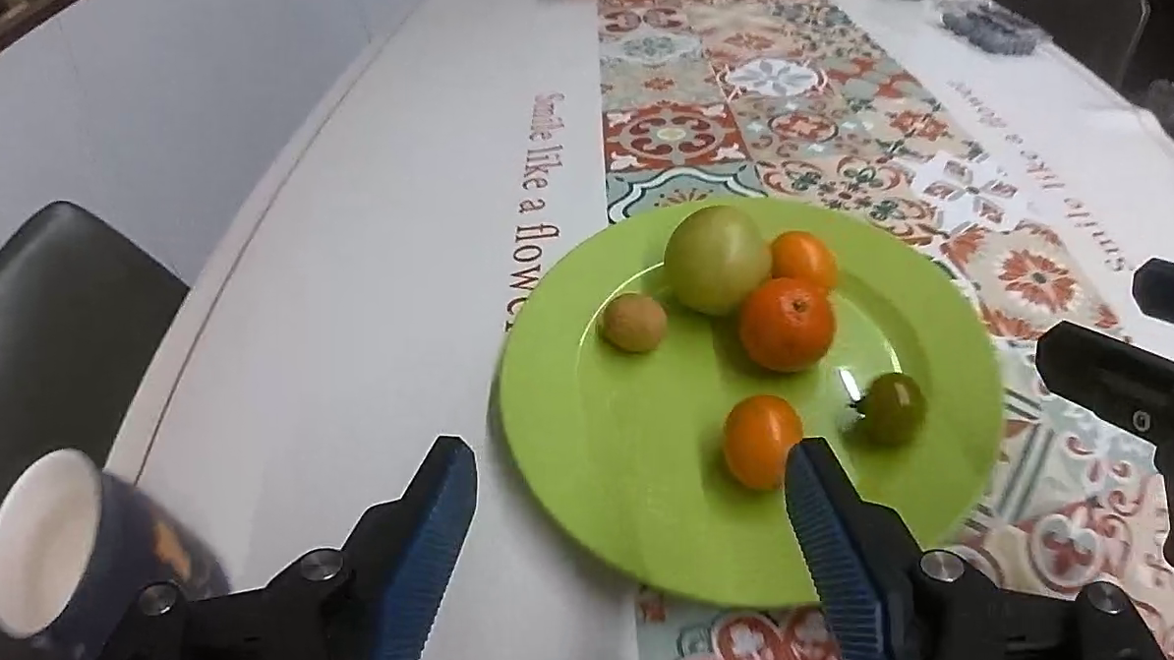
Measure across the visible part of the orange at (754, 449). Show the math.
Actual span: about 3.4 cm
Endpoints: (740, 482), (778, 398)
Span in pixels = sqrt((778 - 740)^2 + (482 - 398)^2) = 92 px
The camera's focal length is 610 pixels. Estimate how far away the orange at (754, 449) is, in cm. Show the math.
Distance = focal length * actual span / span in pixels = 610 * 3.4 / 92 = 22.5 cm
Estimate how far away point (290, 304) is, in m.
0.329
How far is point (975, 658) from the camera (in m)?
0.056
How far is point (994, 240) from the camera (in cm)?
32.7
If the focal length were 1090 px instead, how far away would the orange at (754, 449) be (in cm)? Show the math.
Distance = focal length * actual span / span in pixels = 1090 * 3.4 / 92 = 40.3 cm
